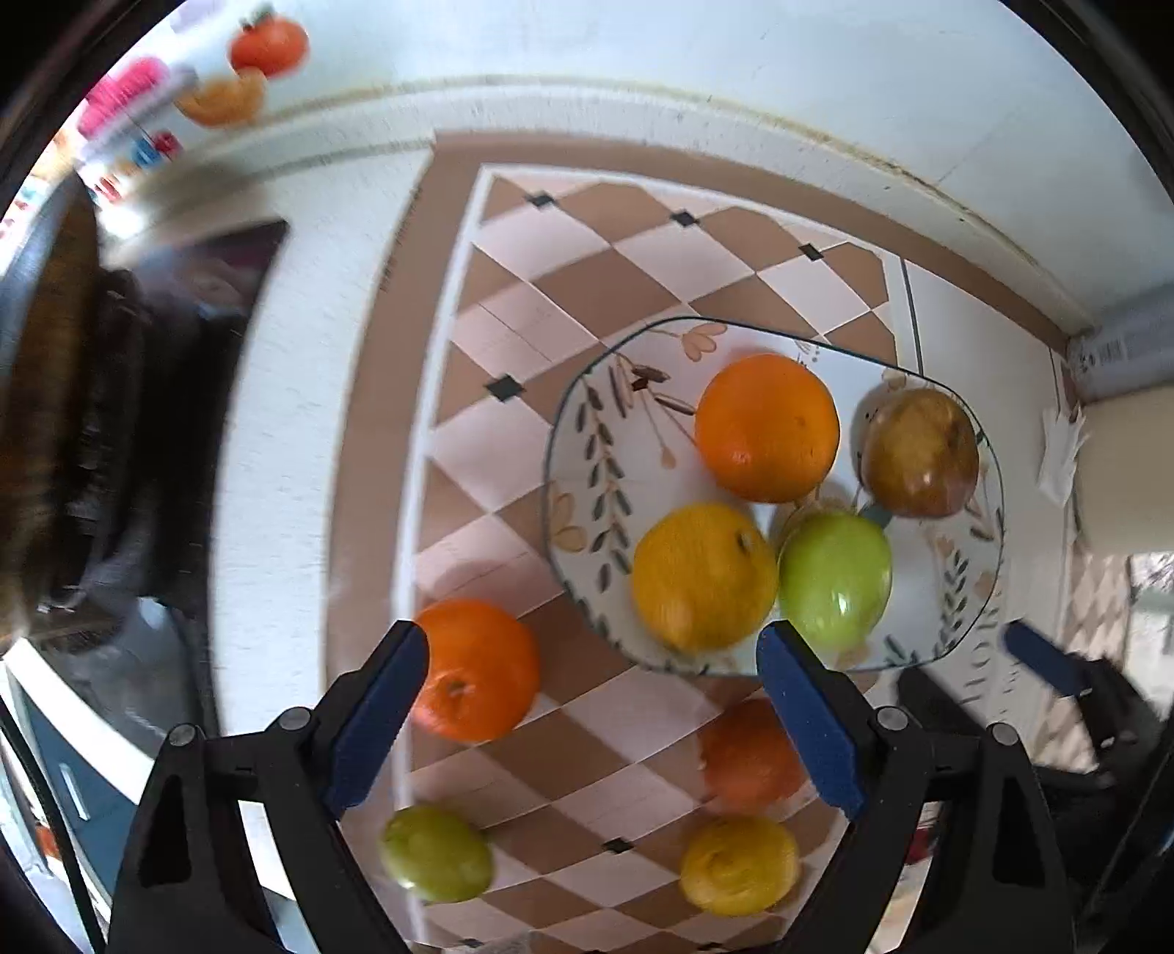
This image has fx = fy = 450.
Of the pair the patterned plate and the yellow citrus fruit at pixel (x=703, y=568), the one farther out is the patterned plate.
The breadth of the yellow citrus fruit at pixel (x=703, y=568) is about 5.5 centimetres.
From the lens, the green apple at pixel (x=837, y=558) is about 15.6 centimetres away.
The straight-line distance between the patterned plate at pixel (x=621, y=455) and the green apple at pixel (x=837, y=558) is 10.4 centimetres.
